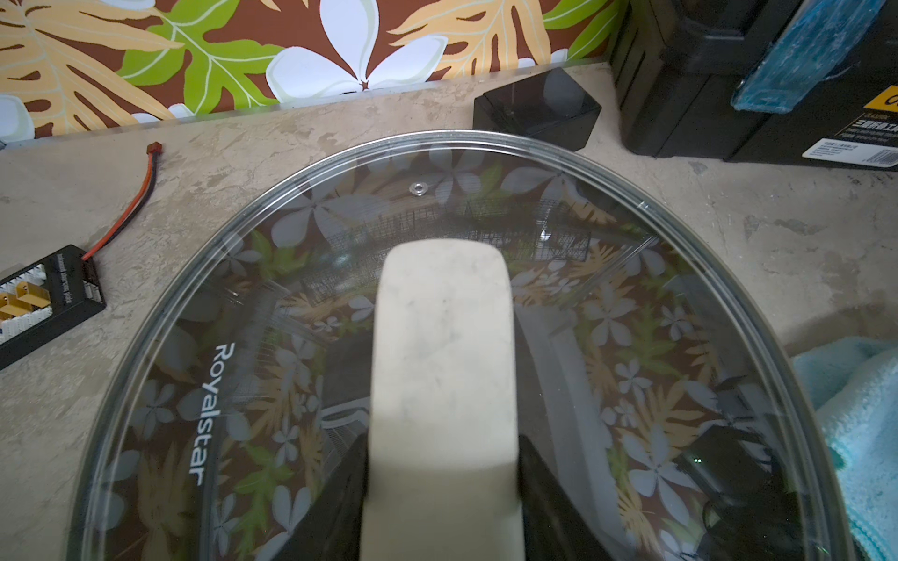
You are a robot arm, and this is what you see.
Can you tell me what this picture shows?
A round transparent lid with a long off-white handle is seen from above on a stone-patterned surface, with a leafy floral print behind it and black boxes, a small circuit-like device with red and black wires, and a fluffy cloth around it.
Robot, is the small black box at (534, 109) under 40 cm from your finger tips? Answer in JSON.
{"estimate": true}
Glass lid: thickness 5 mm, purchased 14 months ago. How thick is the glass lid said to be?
5 mm
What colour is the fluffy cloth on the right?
Light blue
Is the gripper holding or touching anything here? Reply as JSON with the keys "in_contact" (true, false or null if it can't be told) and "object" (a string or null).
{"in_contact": true, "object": "long off-white handle of the round glass lid"}
